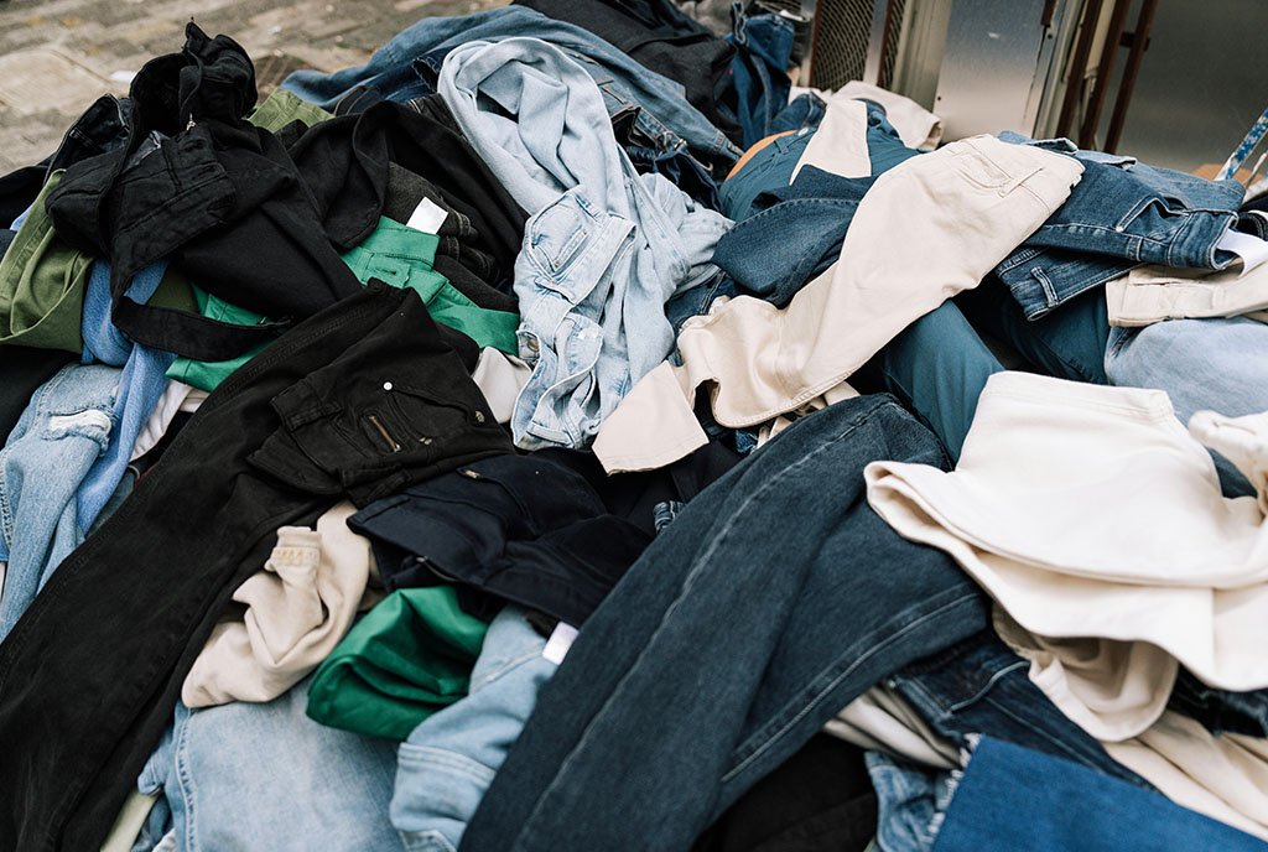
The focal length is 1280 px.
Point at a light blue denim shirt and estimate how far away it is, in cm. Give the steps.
Pixel: (577, 232)
Edges: (524, 39), (616, 408)
Size in pixels = sqrt((616 - 524)^2 + (408 - 39)^2) = 380 px
Physical size: about 53.8 cm
Distance = focal length * physical size / size in pixels = 1280 * 53.8 / 380 = 181.2 cm
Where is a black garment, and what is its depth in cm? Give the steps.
Pixel: (209, 206)
Edges: (130, 92), (291, 322)
Size in pixels = sqrt((291 - 130)^2 + (322 - 92)^2) = 281 px
Physical size: about 35.4 cm
Distance = focal length * physical size / size in pixels = 1280 * 35.4 / 281 = 161.3 cm
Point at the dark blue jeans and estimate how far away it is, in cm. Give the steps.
Pixel: (998, 704)
Edges: (909, 666), (1150, 785)
Size in pixels = sqrt((1150 - 909)^2 + (785 - 666)^2) = 269 px
Physical size: about 24.3 cm
Distance = focal length * physical size / size in pixels = 1280 * 24.3 / 269 = 115.6 cm
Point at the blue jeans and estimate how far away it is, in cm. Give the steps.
Pixel: (133, 379)
Edges: (92, 524), (138, 273)
Size in pixels = sqrt((138 - 92)^2 + (524 - 273)^2) = 255 px
Physical size: about 31.4 cm
Distance = focal length * physical size / size in pixels = 1280 * 31.4 / 255 = 157.6 cm
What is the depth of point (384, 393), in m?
1.50
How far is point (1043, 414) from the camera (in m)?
1.31
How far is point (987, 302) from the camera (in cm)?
161.8
